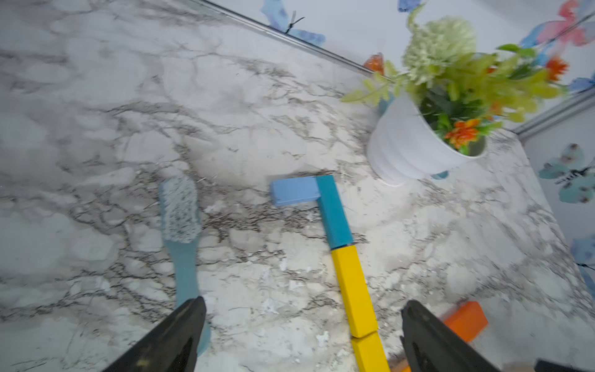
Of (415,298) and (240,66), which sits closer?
(415,298)

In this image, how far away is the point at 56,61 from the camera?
235 millimetres

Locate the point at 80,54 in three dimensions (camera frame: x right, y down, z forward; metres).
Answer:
(-0.260, -0.150, 0.246)

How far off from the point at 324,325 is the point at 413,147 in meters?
0.224

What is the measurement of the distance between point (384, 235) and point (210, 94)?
30.9 centimetres

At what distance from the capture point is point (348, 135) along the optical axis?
352 millimetres

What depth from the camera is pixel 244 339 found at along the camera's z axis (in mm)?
205

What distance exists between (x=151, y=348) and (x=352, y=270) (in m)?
0.221

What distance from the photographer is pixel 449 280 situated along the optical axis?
1.039 feet

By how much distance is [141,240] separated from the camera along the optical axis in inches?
8.01

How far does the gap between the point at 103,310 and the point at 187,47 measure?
31.4 centimetres

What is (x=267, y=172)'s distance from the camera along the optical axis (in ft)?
0.907

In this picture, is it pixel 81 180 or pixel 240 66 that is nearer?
pixel 81 180

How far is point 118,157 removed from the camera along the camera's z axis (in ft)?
0.728

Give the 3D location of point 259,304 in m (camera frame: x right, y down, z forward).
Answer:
(-0.043, 0.113, 0.219)

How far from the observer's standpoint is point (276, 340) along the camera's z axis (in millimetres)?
214

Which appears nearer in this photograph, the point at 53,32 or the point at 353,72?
the point at 53,32

